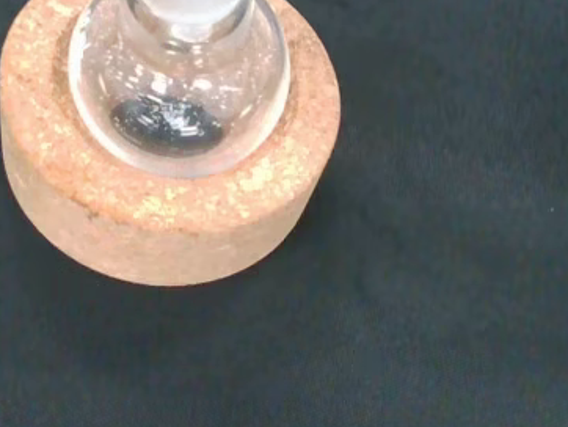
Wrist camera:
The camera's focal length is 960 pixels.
| the spot at x=118, y=195 camera distance | 20.2 centimeters. |
| range to the spot at x=170, y=140 | 20.8 centimeters. |
| spatial distance the spot at x=325, y=65 to the spot at x=113, y=259 | 6.9 centimeters. |
| the spot at x=160, y=187 depth from viewpoint | 20.5 centimeters. |
